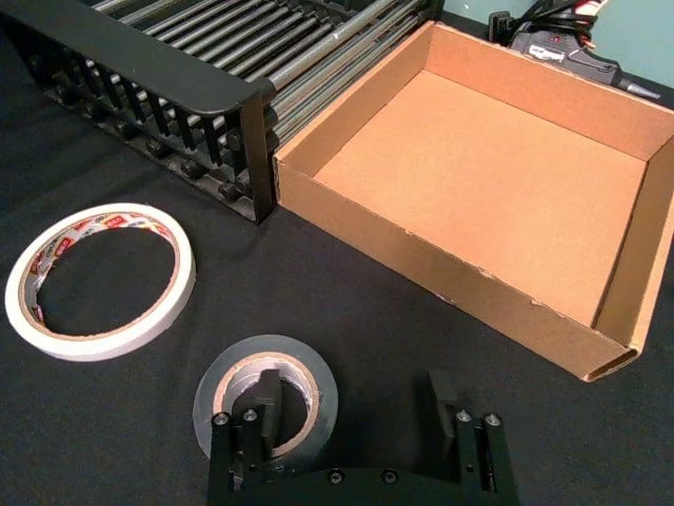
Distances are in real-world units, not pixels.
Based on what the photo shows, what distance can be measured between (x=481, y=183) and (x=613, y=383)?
14.2cm

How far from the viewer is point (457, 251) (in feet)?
0.817

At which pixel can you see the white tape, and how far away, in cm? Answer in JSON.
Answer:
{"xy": [100, 278], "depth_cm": 22.7}

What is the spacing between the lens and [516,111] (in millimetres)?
331

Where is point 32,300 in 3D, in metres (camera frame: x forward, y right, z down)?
(0.213, -0.159, 0.022)

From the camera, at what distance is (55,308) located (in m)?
0.215

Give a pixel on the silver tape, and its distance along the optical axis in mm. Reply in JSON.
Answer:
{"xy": [320, 433], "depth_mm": 174}

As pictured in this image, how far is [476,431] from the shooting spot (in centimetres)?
15.5

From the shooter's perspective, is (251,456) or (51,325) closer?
(251,456)

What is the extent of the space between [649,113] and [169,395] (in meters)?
0.349

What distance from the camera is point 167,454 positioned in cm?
17.9

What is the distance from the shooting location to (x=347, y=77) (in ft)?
0.876

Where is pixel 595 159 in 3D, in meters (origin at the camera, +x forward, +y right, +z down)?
(0.303, 0.189, -0.073)

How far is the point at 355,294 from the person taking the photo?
0.229m

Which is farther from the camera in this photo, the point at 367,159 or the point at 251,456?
the point at 367,159

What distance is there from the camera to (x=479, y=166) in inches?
11.51

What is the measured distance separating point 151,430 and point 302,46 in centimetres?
30.6

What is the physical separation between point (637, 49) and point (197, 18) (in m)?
0.386

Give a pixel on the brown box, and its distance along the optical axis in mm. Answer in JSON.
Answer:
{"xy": [453, 278], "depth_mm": 211}

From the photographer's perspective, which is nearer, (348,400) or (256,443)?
(256,443)
